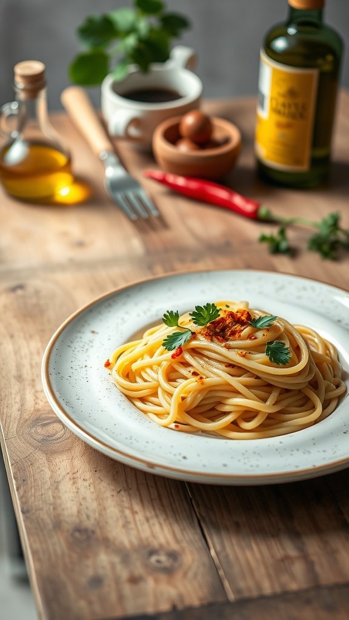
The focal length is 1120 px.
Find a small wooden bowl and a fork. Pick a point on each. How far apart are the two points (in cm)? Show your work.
Small wooden bowl: at (200, 157), depth: about 101.5 cm
Fork: at (108, 157), depth: about 105.0 cm
Gap in the image plane: about 8.6 cm
Depth gap = 105.0 - 101.5 = 3.5 cm
Distance = sqrt(gap in the image plane^2 + depth gap^2) = sqrt(8.6^2 + 3.5^2) = 9.3 cm
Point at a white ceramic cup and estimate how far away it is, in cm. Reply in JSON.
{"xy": [151, 113], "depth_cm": 105.8}
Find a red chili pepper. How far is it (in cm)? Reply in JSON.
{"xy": [207, 192], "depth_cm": 101.3}
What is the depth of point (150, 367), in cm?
77.4
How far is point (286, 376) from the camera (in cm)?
75.2
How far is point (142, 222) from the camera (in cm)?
99.1
